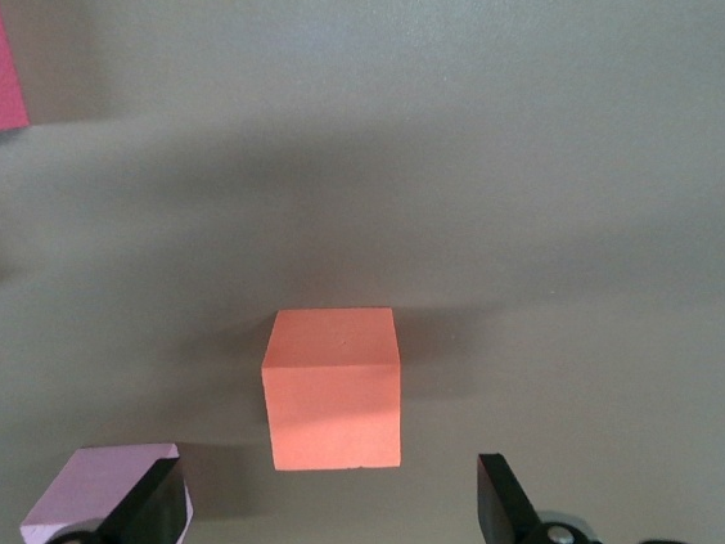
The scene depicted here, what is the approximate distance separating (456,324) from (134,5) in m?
0.218

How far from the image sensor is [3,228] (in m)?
0.255

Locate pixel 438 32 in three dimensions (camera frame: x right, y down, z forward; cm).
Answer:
(3.4, -10.5, 22.0)

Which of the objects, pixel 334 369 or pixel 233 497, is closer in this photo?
pixel 334 369

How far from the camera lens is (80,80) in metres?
0.228

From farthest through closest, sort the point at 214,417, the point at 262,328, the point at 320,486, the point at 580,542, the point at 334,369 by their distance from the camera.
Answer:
1. the point at 320,486
2. the point at 214,417
3. the point at 262,328
4. the point at 334,369
5. the point at 580,542

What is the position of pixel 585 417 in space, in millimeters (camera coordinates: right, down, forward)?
(137, 89, 301)

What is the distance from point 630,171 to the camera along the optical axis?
0.797ft

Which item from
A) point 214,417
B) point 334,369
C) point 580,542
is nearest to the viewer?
point 580,542

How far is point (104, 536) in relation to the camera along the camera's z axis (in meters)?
0.111

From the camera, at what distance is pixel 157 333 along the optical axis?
0.915 feet

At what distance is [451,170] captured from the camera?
0.797 feet

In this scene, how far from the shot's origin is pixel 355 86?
0.750 ft

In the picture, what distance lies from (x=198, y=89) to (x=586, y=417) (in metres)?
0.283

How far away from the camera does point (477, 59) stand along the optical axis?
0.224m

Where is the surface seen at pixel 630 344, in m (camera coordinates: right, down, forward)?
(0.153, 0.041, 0.281)

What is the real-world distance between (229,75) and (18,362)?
0.207 m

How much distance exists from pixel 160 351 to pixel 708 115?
308 mm

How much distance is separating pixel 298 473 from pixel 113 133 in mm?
227

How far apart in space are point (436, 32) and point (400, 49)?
1.7 cm

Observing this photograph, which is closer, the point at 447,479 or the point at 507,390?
the point at 507,390

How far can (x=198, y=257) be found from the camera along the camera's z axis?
0.857 feet

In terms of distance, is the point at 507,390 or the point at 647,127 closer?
the point at 647,127
